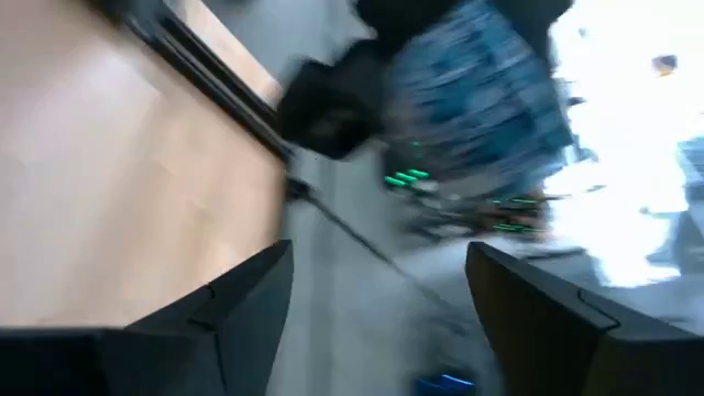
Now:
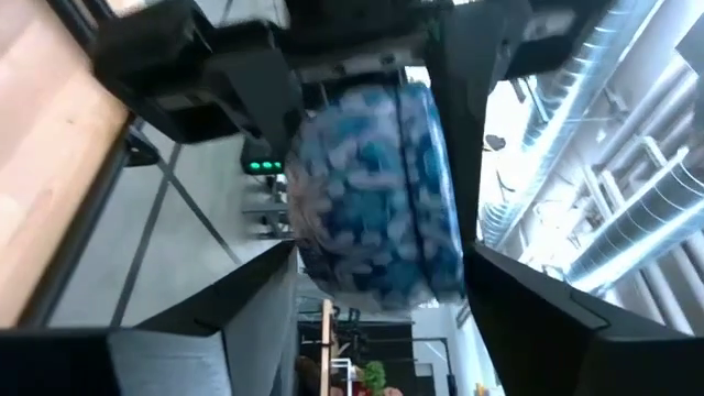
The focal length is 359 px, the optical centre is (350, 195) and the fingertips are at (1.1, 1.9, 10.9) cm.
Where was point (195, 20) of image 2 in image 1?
[317, 69]
